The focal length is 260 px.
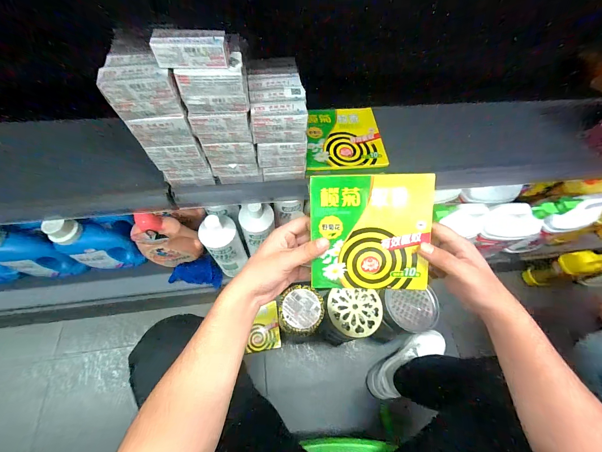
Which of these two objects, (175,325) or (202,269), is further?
(202,269)

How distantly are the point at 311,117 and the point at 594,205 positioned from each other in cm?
66.8

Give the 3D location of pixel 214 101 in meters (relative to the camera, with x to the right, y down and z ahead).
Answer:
(-0.096, -0.139, 0.293)

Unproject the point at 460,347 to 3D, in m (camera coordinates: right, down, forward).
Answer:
(0.495, 0.378, 0.815)

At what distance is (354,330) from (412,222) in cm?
41.6

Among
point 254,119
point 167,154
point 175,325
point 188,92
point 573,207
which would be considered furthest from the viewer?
point 573,207

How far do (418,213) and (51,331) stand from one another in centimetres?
101.0

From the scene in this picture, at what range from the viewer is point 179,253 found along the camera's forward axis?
644 mm

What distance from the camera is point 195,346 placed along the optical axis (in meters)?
0.29

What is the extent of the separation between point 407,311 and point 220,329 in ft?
1.75

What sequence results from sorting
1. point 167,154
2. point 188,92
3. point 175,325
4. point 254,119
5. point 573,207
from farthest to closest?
point 573,207 > point 175,325 > point 167,154 > point 254,119 > point 188,92

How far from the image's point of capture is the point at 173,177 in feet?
1.30

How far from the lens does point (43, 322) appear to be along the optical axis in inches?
29.51

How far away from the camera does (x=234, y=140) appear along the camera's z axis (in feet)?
1.14

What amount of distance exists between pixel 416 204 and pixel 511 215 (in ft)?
1.51

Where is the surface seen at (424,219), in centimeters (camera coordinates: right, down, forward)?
(14.1, -0.8, 30.1)

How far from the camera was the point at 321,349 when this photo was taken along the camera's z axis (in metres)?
0.80

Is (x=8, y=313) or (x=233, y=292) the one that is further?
(x=8, y=313)

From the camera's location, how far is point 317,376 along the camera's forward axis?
30.63 inches

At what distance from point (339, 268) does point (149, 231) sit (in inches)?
16.77

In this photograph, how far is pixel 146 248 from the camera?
0.60m

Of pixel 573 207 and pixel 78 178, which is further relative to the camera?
pixel 78 178

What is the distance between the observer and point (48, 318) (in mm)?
748
